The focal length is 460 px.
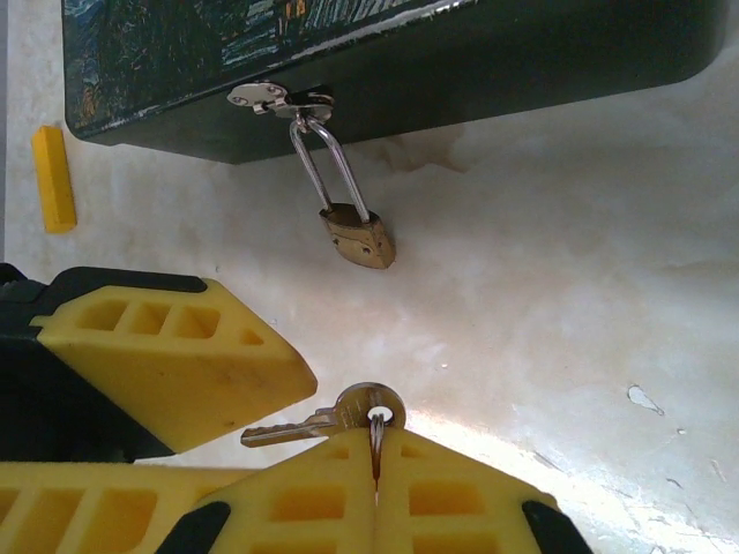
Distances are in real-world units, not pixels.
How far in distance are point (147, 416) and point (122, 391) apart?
12 mm

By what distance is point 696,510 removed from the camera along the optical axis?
0.477 feet

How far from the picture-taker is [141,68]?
168 mm

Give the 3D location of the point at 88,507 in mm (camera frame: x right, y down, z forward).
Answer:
(-48, 39, 77)

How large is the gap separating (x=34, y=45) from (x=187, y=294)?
477 mm

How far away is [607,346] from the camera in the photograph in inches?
6.23

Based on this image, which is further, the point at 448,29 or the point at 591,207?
the point at 591,207

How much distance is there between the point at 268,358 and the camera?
105 millimetres

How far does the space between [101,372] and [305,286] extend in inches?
5.33

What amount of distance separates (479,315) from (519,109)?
8.1 cm

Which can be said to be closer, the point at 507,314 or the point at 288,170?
the point at 507,314

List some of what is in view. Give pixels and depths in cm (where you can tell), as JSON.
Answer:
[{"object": "painted box", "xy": [520, 45], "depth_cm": 11.5}, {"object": "padlock", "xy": [358, 237], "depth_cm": 19.2}, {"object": "key", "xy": [328, 420]}]

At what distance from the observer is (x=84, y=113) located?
0.194 meters

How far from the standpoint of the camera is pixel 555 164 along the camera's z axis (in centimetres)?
16.5

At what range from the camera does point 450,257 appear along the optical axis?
0.629ft

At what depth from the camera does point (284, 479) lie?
7.1cm

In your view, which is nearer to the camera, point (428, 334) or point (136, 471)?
point (136, 471)

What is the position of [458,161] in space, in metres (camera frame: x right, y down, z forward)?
(0.037, -0.050, 0.187)
